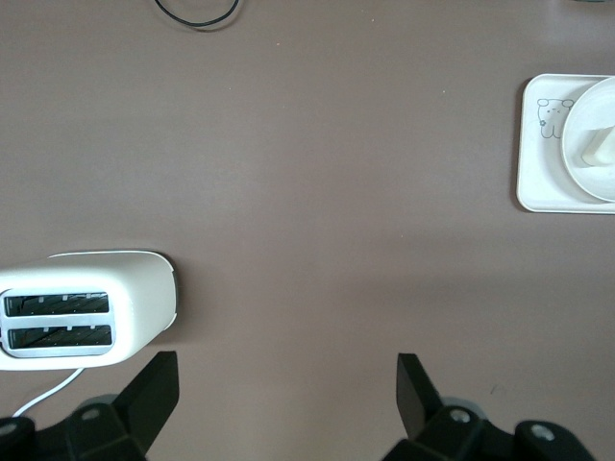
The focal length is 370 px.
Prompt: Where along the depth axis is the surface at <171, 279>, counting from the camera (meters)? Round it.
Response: 0.59 m.

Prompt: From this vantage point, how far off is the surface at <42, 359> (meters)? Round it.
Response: 0.47 m.

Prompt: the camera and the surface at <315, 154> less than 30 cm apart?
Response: No.

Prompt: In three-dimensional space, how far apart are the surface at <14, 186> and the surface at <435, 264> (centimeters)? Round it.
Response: 70 cm.

